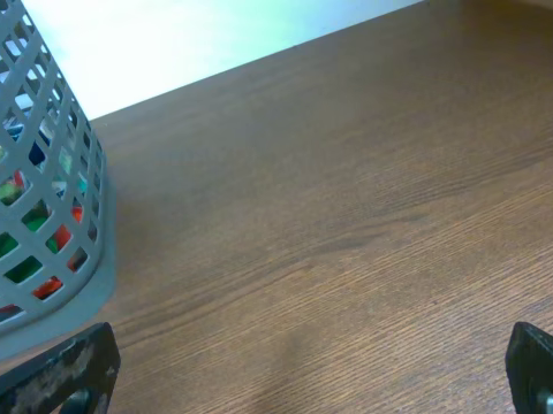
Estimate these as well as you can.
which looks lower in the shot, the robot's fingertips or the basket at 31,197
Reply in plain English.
In the shot, the robot's fingertips appear lower than the basket at 31,197.
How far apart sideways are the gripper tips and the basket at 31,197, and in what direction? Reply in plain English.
The side offset from the fingertips to the basket at 31,197 works out to 0.172 meters left.
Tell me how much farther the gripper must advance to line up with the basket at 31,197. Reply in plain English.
In the gripper's forward direction, the gap from the tips to the basket at 31,197 measures 0.132 meters.
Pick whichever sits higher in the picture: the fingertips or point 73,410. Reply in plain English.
The fingertips are higher in the picture.
